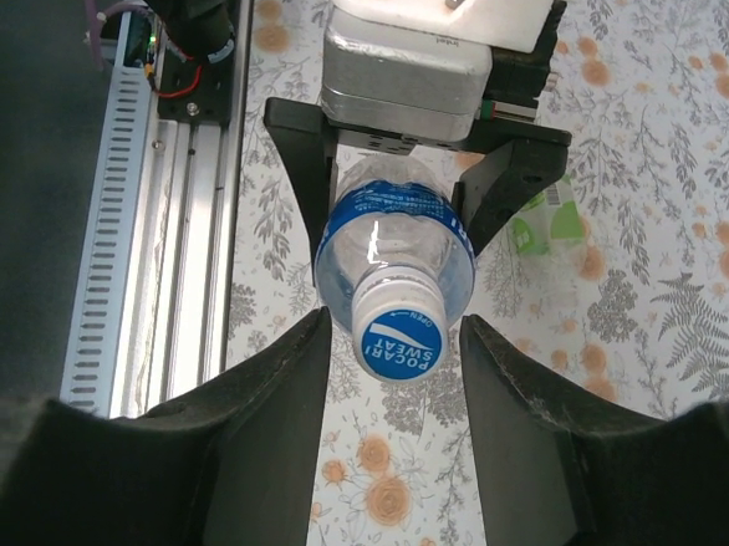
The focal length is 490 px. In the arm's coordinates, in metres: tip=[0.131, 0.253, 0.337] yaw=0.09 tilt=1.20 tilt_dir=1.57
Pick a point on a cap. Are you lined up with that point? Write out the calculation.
Cap: at (402, 337)
Spot straight below the gripper: (394, 323)
Error right in the picture: about 0.002 m
Error up in the picture: about -0.005 m
Picture right, in the arm's axes = (cos(yaw), sin(yaw)) = (cos(0.09), sin(0.09)) = (0.996, 0.090)
Picture up, in the arm's axes = (-sin(yaw), cos(yaw)) = (-0.090, 0.996)
Move = error right * picture right + error up * picture up = 0.002 * (0.996, 0.090) + (-0.005) * (-0.090, 0.996) = (0.002, -0.005) m
New position = tip + move = (0.131, 0.253) + (0.002, -0.005) = (0.133, 0.248) m
Distance to move = sqrt(0.002^2 + (-0.005)^2) = 0.005 m
Lined up (within 0.02 m)? 0.005 < 0.02, so yes
